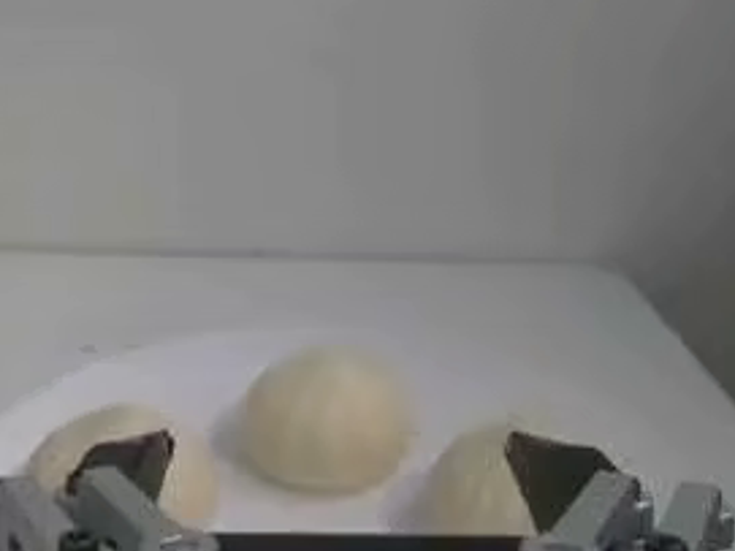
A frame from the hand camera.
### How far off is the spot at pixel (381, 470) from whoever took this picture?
about 41.9 centimeters

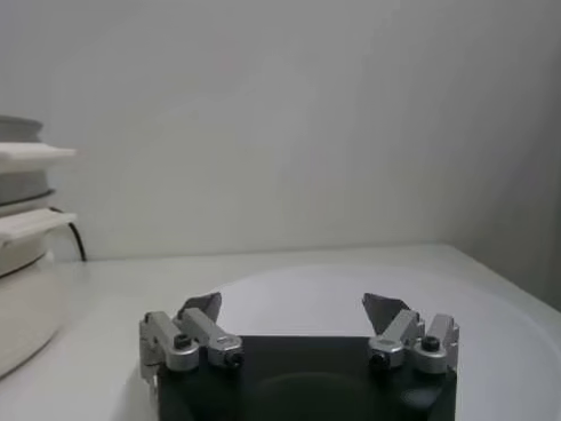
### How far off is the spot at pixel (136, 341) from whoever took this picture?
about 36.7 centimeters

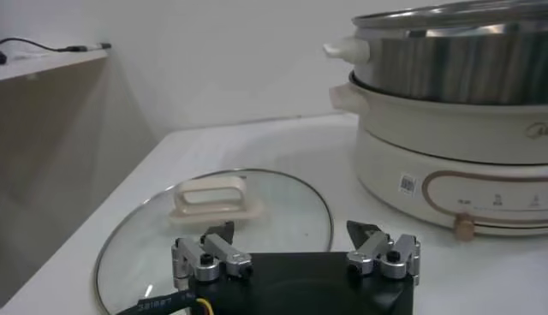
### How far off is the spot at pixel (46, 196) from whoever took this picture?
about 81.6 centimeters

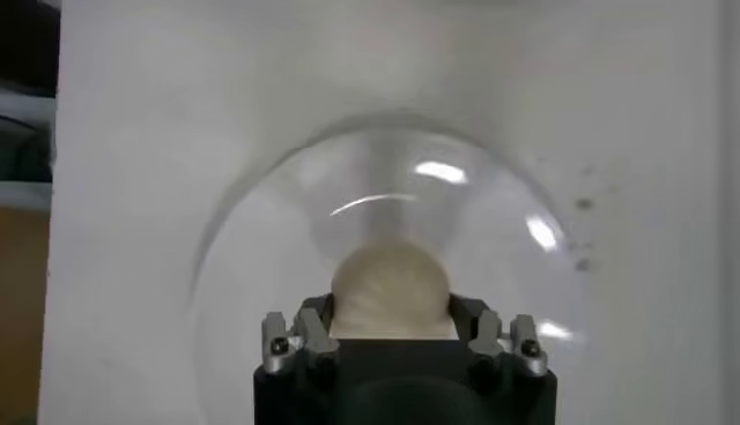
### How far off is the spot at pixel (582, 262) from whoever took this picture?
about 31.6 centimeters

